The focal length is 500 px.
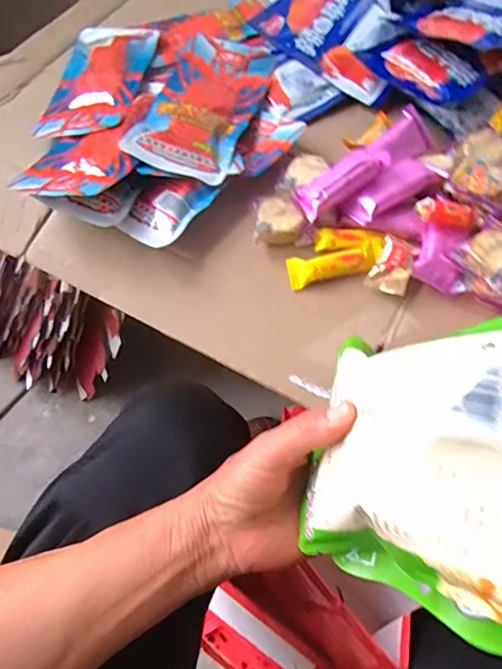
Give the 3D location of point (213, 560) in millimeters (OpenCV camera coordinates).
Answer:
(-22, 133, 294)

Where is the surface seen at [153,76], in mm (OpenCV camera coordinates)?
(-104, -273, 528)

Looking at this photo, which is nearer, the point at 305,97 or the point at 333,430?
the point at 333,430

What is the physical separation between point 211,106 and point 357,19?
0.192m

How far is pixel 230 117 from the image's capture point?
19.59 inches

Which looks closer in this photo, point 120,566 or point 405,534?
point 405,534

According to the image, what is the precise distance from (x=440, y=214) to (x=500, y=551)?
0.978 feet

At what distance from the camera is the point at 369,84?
0.532m

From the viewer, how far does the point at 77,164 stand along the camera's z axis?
0.454 meters

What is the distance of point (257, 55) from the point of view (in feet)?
1.789

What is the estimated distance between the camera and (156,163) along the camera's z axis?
450 mm

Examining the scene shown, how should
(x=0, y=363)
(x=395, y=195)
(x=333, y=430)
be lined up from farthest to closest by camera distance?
(x=0, y=363) > (x=395, y=195) > (x=333, y=430)

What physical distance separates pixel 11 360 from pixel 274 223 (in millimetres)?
618

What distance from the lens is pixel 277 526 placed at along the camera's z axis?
0.974ft

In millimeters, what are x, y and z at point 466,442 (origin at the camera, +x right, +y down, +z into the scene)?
(90, 45, 208)

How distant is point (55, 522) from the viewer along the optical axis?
33.2 centimetres

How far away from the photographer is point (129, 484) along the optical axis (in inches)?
12.84

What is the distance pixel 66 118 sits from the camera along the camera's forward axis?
50.6cm

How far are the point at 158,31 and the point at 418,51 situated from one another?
29.6 cm

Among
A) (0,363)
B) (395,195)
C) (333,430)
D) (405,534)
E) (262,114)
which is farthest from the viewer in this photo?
(0,363)

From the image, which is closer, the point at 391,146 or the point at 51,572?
the point at 51,572

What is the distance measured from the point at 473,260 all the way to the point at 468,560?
0.892ft

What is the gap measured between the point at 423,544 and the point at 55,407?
0.795m
